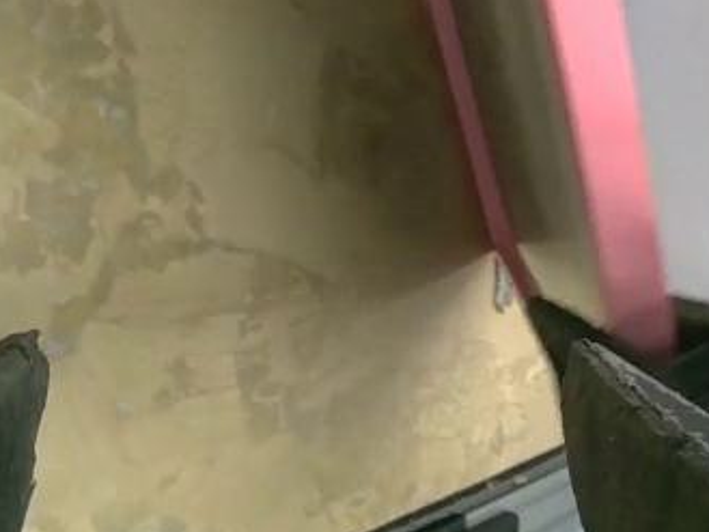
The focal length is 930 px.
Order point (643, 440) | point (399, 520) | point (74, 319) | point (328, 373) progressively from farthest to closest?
point (399, 520), point (328, 373), point (74, 319), point (643, 440)

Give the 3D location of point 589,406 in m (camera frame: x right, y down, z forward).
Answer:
(0.033, 0.020, 0.132)

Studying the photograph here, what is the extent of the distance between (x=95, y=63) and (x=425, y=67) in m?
0.266

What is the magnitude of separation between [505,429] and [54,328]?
0.435 meters

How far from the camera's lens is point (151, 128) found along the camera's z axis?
0.423 metres

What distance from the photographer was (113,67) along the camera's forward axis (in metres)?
0.402

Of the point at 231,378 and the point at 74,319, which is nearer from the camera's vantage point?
the point at 74,319

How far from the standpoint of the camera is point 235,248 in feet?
1.555

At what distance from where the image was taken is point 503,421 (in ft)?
2.397

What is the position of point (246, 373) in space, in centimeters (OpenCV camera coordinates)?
(-5.6, 5.5, 48.8)

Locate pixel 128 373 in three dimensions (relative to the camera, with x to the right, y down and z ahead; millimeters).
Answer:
(-103, 48, 425)

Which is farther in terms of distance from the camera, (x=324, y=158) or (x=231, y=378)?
(x=324, y=158)

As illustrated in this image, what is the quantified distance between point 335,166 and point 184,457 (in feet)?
0.603

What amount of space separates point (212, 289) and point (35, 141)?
124 millimetres

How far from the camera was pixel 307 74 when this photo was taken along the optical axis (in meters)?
0.507

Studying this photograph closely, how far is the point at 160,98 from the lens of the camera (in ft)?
1.398

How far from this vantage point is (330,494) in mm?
555

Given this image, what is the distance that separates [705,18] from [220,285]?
1.915 ft

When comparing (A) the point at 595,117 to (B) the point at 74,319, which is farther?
(B) the point at 74,319

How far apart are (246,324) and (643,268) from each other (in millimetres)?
230

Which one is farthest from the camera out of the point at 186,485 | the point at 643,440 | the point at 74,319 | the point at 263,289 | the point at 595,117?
the point at 263,289

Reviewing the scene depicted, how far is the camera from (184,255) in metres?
0.446

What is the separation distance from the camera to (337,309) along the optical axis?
21.51 inches
